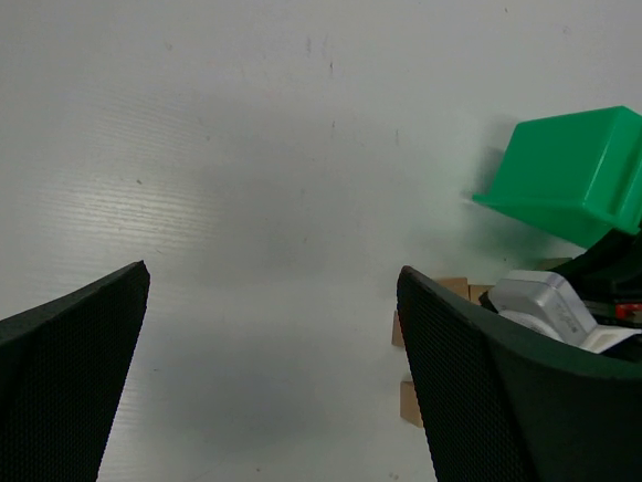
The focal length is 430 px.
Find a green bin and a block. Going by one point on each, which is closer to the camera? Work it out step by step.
Green bin: at (569, 175), depth ≈ 30.7 cm
Block: at (407, 409), depth ≈ 36.3 cm
Depths: 30.7 < 36.3
Answer: green bin
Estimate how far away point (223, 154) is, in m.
0.355
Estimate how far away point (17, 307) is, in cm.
29.9
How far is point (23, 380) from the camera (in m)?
0.082
